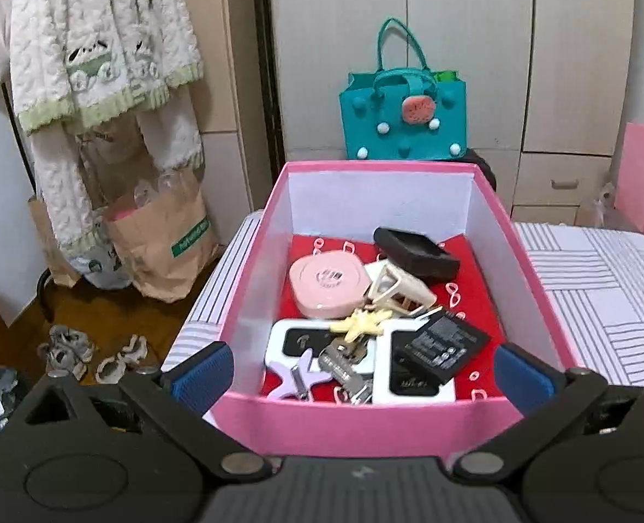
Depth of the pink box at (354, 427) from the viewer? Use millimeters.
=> 195
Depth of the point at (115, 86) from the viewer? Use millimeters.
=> 825
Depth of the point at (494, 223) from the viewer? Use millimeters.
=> 349
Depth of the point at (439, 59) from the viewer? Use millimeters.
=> 977
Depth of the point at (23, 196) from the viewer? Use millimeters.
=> 1236
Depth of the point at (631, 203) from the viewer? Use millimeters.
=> 862
